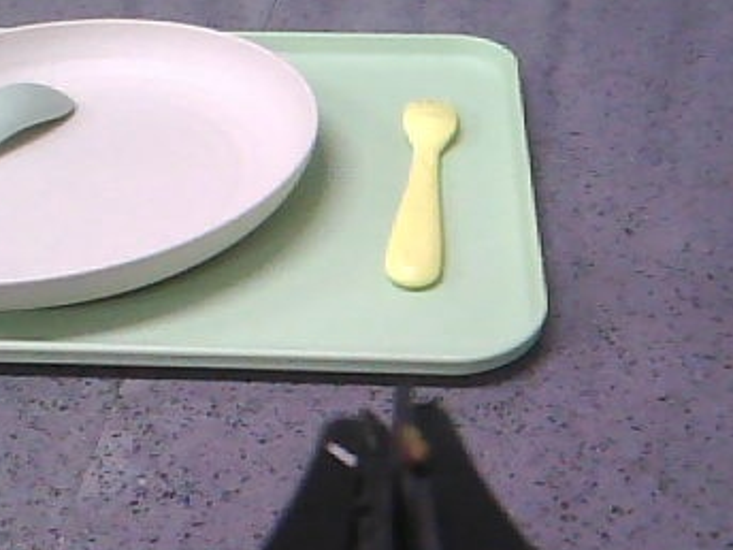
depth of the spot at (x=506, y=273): 41.1 cm
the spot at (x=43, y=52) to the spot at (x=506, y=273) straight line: 27.6 cm
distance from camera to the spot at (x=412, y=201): 44.4 cm
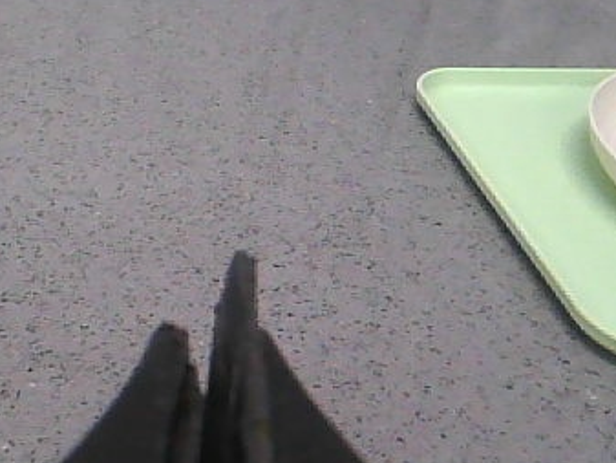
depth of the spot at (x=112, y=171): 45.7 cm
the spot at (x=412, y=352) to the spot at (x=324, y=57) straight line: 28.1 cm
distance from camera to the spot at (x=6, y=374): 33.5 cm
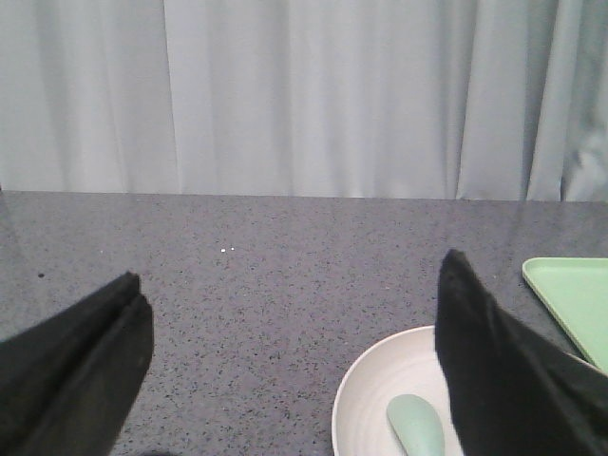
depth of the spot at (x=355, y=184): 73.1 cm
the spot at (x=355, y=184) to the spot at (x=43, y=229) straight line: 44.7 cm
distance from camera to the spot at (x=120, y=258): 55.5 cm
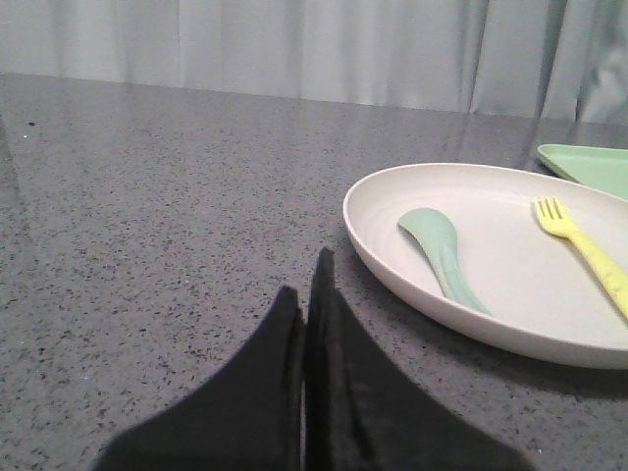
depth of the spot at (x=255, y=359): 8.4 cm
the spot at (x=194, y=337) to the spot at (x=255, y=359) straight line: 15.3 cm
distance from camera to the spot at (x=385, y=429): 6.4 cm
